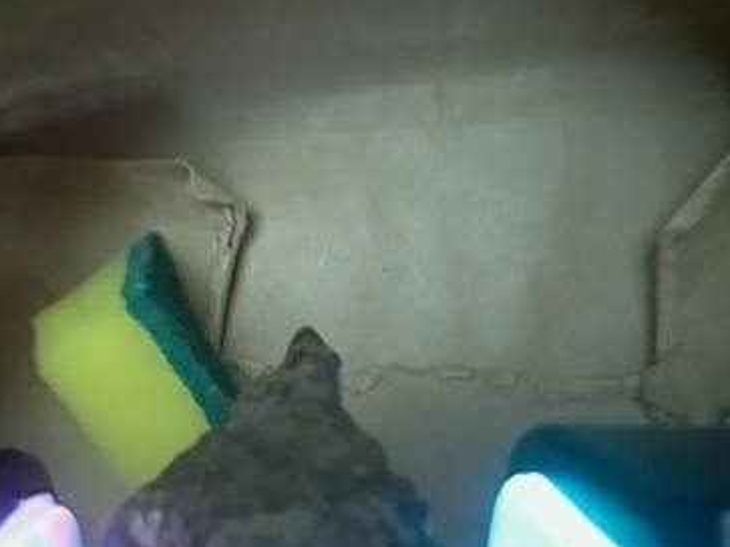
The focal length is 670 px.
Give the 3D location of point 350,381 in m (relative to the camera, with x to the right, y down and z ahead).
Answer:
(-0.003, 0.027, 0.169)

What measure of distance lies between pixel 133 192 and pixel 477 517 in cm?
11.9

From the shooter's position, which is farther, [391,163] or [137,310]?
[391,163]

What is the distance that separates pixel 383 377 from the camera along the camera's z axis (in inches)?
6.66

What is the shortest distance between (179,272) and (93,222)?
0.03m

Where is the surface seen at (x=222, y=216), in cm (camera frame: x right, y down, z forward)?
(-3.5, -1.4, 16.5)

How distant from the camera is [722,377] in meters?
0.17

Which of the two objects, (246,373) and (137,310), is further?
(246,373)

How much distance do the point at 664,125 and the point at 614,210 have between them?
0.02 metres

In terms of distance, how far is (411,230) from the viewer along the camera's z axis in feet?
0.56

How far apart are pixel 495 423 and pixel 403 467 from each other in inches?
0.99

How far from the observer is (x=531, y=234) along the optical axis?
0.554ft

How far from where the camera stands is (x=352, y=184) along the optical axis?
6.68 inches

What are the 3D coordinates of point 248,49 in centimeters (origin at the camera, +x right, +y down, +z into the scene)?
(-2.8, -5.6, 16.1)

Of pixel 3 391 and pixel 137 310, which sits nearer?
pixel 137 310

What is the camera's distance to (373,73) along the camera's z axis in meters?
0.17

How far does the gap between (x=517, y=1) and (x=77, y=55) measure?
0.11 metres

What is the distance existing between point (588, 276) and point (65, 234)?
0.438ft

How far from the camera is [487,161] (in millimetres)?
169

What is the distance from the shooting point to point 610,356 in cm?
16.8

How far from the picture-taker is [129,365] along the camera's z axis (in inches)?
5.15
